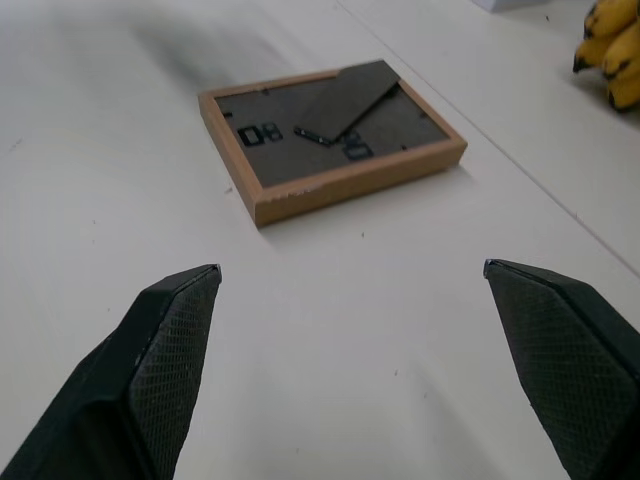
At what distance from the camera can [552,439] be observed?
76 millimetres

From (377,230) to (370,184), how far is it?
1.34 inches

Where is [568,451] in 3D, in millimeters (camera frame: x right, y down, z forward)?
(46, 38, 71)

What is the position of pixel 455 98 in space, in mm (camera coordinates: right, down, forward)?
(130, -130, 362)

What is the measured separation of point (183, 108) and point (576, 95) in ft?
1.219

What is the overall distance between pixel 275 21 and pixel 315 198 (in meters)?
0.258

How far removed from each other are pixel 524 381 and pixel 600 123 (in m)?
0.376

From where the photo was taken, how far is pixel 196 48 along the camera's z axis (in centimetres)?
36.4

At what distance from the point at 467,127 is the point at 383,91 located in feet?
0.276

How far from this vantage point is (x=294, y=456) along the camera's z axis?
160mm

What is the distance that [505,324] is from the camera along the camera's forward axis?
96 mm

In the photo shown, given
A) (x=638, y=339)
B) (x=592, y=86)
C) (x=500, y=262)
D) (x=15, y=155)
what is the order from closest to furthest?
(x=638, y=339) → (x=500, y=262) → (x=15, y=155) → (x=592, y=86)

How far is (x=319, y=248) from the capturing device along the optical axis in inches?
9.65

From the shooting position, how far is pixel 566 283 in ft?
0.249

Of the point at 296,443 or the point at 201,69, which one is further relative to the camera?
the point at 201,69

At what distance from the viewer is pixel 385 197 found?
276 millimetres

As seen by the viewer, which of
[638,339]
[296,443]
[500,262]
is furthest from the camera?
[296,443]

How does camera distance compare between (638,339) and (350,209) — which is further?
(350,209)

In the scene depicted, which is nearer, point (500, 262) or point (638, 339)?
point (638, 339)

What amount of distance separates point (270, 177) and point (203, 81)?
144mm

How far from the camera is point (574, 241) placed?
271 millimetres

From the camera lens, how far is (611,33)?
345 mm

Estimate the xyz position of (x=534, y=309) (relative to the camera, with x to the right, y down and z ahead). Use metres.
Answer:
(0.046, 0.015, 0.082)
